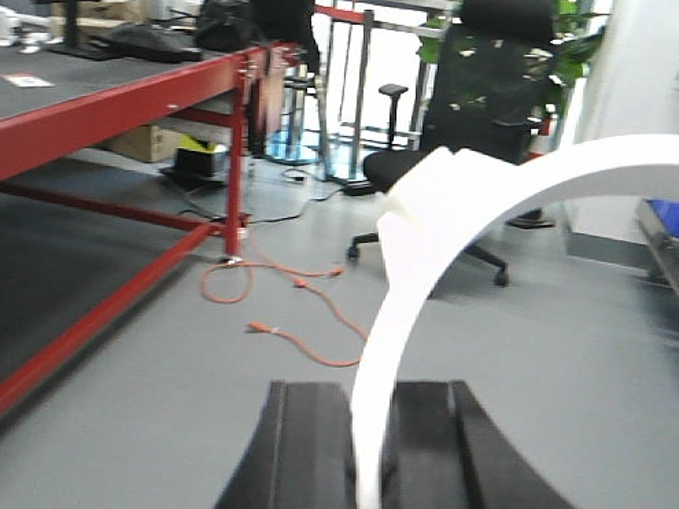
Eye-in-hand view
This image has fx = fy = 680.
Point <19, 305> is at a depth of 2.16 metres.
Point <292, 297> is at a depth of 2.46 metres.
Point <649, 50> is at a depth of 2.90 metres.
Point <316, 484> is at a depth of 0.08 metres.
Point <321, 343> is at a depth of 2.18 metres.
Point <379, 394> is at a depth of 0.10 metres.
